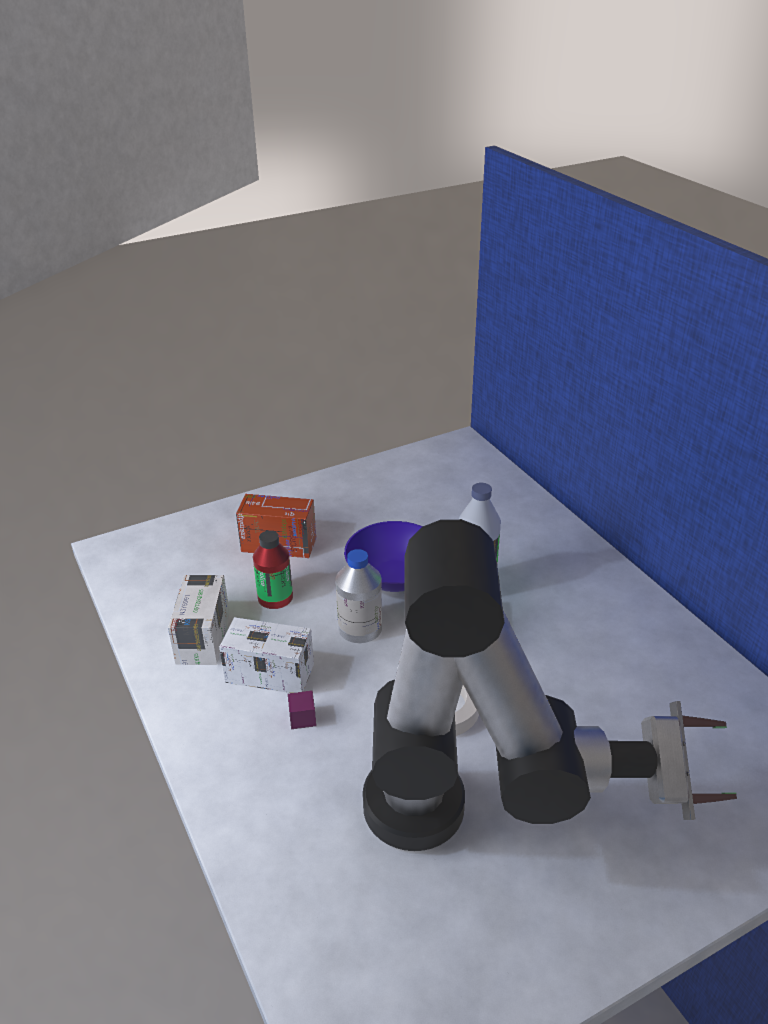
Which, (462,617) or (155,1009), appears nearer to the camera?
(462,617)

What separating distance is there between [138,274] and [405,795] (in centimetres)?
456.0

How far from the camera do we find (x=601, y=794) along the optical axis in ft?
3.82

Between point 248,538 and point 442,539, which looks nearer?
point 442,539

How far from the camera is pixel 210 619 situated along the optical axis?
52.13 inches

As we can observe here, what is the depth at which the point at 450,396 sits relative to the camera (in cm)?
391.0

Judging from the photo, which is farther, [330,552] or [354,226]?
[354,226]

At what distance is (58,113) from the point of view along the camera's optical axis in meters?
4.80

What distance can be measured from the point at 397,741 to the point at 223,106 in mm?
5809

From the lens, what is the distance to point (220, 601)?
1.38 m

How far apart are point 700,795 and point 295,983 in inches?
19.70

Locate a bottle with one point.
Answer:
[359, 599]

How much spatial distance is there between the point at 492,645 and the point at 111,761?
173.7cm

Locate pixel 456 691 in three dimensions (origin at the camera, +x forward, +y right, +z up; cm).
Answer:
(98.7, 7.9, -19.5)

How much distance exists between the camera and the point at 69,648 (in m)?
2.70

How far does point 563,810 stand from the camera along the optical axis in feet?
3.30

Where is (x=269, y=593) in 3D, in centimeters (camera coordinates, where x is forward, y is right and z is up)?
(143.4, -18.0, -12.8)

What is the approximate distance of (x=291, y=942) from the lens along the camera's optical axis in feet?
3.32
